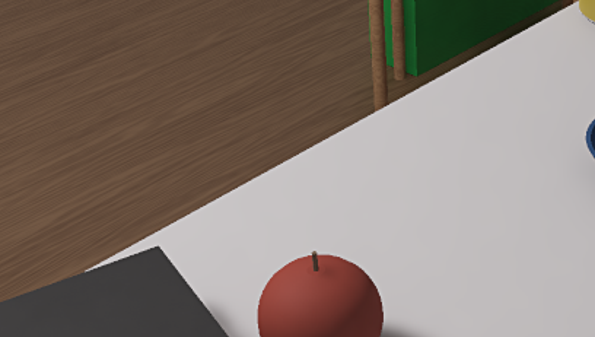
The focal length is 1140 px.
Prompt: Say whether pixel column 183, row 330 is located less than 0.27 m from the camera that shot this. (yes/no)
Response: No

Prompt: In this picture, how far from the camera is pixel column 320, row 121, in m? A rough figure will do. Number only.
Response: 2.5

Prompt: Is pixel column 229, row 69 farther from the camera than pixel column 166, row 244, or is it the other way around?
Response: pixel column 229, row 69

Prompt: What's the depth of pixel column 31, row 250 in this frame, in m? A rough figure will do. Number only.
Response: 2.2

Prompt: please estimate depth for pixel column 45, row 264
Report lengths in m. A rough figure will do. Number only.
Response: 2.1

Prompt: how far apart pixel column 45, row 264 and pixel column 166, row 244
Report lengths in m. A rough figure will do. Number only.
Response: 1.5

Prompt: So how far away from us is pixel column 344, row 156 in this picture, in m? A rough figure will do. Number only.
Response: 0.7

